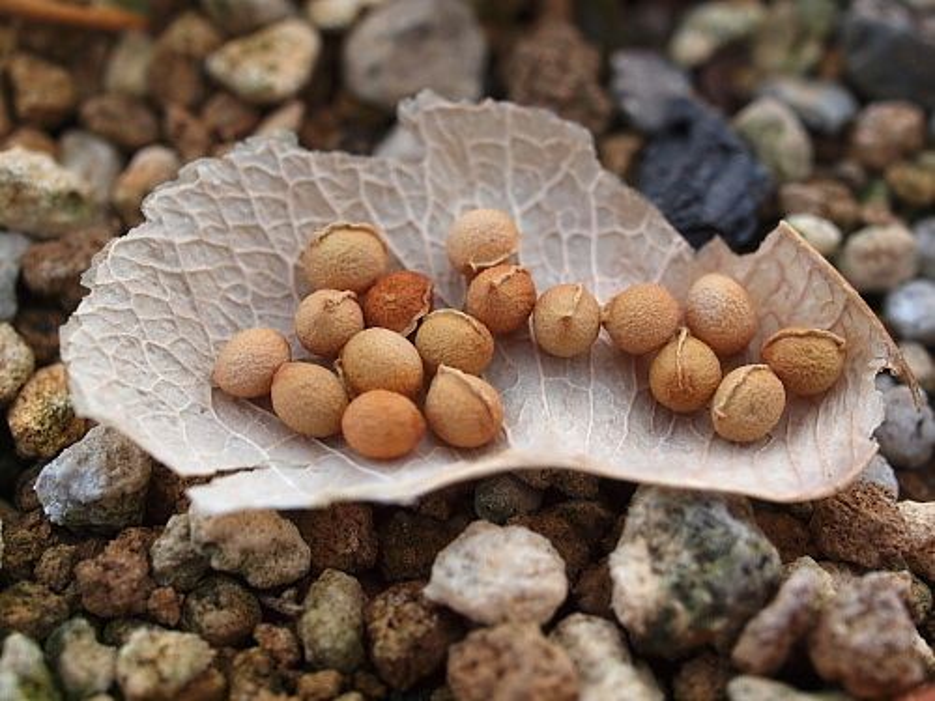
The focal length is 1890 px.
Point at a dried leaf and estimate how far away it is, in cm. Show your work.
Location: (417, 197)
Endpoints: (92, 292), (894, 354)
Size in the image = sqrt((894 - 92)^2 + (354 - 292)^2) = 804 px
Real size: about 2.6 cm
Depth = focal length * real size / size in the image = 1890 * 2.6 / 804 = 6.1 cm
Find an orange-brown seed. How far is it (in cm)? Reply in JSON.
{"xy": [382, 425], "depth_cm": 5.7}
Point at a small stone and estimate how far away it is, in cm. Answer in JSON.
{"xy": [689, 571], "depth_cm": 5.5}
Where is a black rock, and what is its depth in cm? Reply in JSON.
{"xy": [704, 176], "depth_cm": 6.8}
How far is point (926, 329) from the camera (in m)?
0.067
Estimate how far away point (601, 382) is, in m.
0.061
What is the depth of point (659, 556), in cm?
5.5
